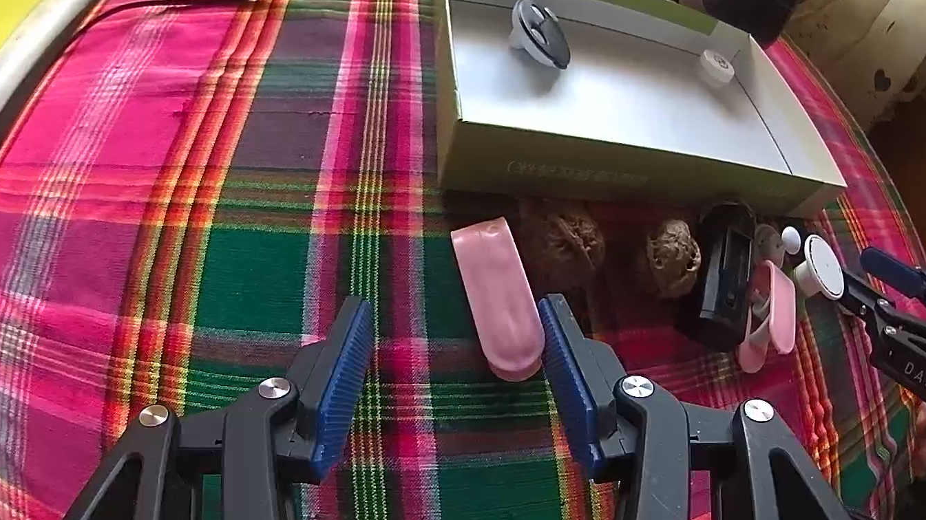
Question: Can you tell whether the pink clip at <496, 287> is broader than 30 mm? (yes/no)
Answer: No

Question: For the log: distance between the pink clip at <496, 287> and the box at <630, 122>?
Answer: 133 mm

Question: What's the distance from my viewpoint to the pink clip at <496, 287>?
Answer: 119 mm

